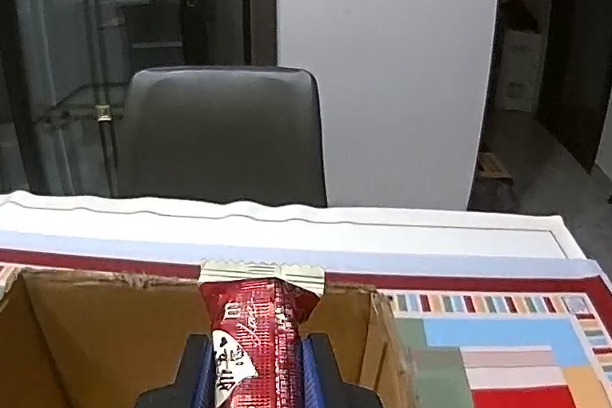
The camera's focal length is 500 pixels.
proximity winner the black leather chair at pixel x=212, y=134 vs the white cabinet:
The black leather chair
